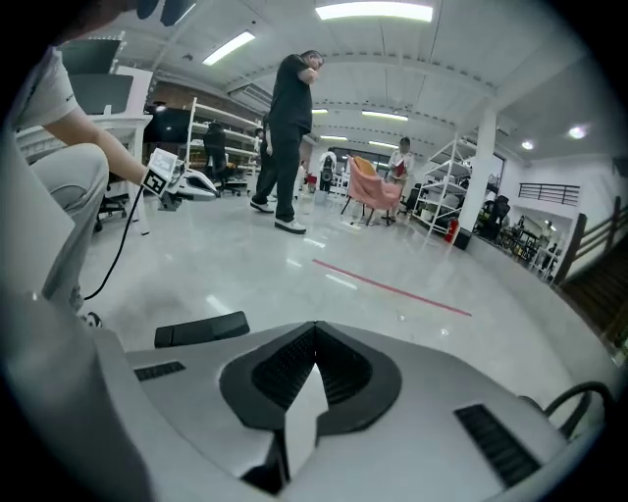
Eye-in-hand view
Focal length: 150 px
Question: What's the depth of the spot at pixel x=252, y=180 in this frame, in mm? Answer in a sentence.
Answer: Relative to the camera, the spot at pixel x=252, y=180 sits at a depth of 2660 millimetres.

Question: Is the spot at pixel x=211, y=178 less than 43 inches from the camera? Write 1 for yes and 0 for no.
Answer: 0

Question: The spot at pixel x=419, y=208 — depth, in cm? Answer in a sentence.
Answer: The distance between the lens and the spot at pixel x=419, y=208 is 354.8 centimetres.

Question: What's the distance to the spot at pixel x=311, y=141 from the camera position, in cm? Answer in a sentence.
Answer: Looking through the camera, the spot at pixel x=311, y=141 is about 516.2 centimetres away.

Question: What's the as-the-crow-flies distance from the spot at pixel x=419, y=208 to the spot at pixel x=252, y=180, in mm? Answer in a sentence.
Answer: The spot at pixel x=419, y=208 and the spot at pixel x=252, y=180 sit about 4215 millimetres from each other.

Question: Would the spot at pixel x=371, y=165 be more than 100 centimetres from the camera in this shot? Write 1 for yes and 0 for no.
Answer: 1

